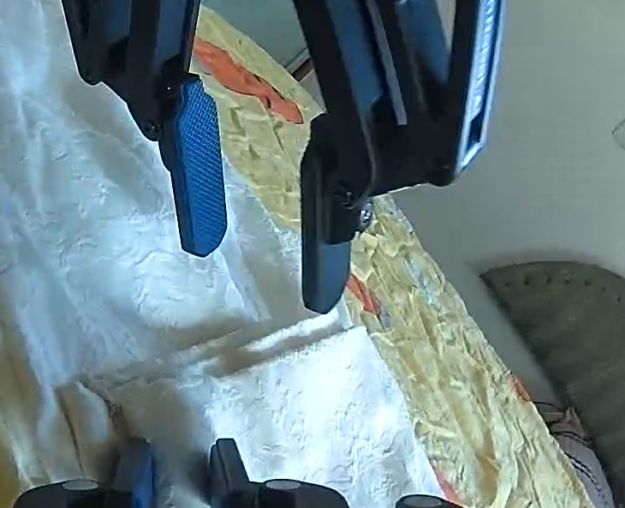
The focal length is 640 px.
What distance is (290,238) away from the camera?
345 millimetres

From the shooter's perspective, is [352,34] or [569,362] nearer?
[352,34]

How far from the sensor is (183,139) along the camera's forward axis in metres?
0.172

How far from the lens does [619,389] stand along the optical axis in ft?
4.550

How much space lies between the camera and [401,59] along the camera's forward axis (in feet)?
0.401

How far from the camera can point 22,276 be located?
0.158 meters

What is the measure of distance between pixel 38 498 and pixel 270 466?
11.2cm

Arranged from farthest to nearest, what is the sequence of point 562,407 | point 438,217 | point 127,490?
1. point 438,217
2. point 562,407
3. point 127,490

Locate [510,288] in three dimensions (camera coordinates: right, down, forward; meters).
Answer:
(0.484, 0.075, 1.503)

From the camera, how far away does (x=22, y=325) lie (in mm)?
150

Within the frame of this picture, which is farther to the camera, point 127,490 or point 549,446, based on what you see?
point 549,446

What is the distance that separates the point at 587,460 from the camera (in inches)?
45.46

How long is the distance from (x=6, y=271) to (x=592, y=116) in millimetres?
1584

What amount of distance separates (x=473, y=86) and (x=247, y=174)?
0.325 metres

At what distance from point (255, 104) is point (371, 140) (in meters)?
0.470

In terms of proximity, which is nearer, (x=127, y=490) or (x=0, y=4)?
(x=127, y=490)

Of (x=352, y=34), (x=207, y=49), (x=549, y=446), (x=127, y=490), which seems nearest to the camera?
(x=127, y=490)

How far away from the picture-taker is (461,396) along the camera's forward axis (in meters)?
0.505

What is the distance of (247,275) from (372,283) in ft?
0.794

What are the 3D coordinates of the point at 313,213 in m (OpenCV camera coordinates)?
(0.000, -0.010, 0.153)

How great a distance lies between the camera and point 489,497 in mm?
406

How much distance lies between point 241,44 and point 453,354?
44.4cm

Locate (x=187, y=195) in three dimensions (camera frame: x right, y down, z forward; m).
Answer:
(-0.036, -0.017, 0.182)
